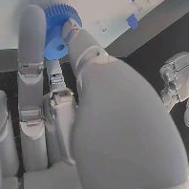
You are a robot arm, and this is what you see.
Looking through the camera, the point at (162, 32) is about 25.3 in away.
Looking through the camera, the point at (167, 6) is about 12.0 in away.
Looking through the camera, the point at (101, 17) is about 8.2 in away.
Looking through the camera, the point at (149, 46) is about 27.9 in away.
